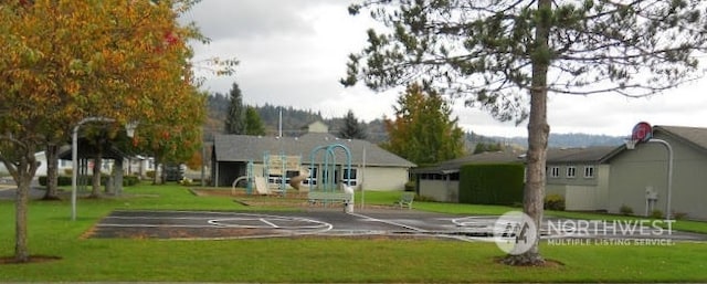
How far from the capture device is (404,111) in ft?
230

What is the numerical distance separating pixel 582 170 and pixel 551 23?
33.2 meters

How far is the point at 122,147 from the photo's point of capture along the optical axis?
36.8 meters

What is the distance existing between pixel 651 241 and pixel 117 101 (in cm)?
1381

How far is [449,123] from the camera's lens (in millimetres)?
67562

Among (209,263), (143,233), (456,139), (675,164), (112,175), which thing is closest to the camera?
(209,263)

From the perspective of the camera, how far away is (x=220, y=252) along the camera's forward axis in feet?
45.2

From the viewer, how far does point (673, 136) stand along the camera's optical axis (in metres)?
35.4

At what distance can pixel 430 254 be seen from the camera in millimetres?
14312

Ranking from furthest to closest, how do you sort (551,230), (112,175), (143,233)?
(112,175), (551,230), (143,233)

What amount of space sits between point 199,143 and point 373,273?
2708 centimetres

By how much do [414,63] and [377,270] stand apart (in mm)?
3532

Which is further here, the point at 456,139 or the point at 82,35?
the point at 456,139

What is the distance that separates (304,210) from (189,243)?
15.0 meters

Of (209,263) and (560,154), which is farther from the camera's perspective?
(560,154)

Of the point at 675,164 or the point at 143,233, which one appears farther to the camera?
the point at 675,164

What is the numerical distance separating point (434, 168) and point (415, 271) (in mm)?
40482

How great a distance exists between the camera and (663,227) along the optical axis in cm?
2636

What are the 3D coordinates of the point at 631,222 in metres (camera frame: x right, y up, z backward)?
(10.39, -3.02, -27.97)

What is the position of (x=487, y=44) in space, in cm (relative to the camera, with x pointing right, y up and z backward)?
(216, 157, -1205)

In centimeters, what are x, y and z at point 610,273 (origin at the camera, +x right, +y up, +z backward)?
(427, -219, -1244)

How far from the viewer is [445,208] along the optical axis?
36875 mm

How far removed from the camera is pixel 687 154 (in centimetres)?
3441
